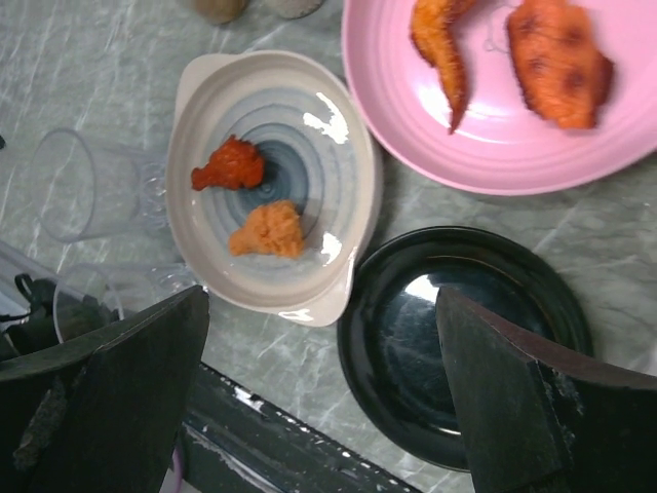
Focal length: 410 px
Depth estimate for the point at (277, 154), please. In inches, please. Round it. 12
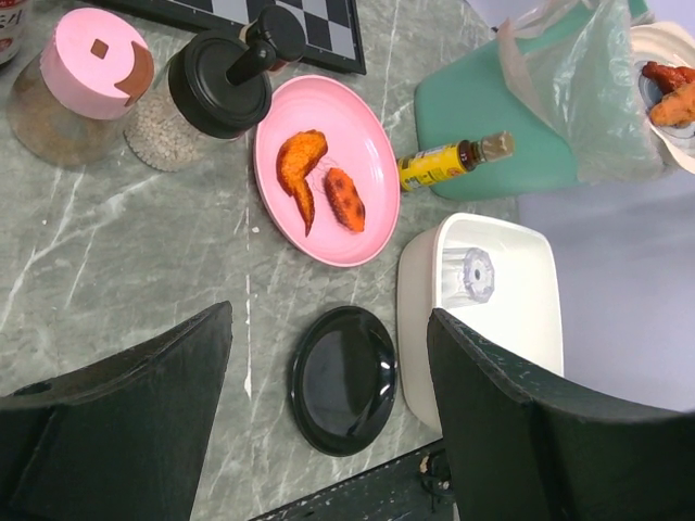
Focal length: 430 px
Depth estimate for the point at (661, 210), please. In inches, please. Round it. 27
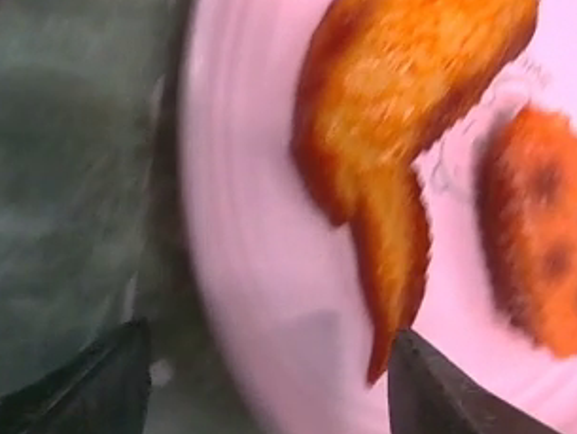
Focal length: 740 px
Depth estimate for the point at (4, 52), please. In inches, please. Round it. 5
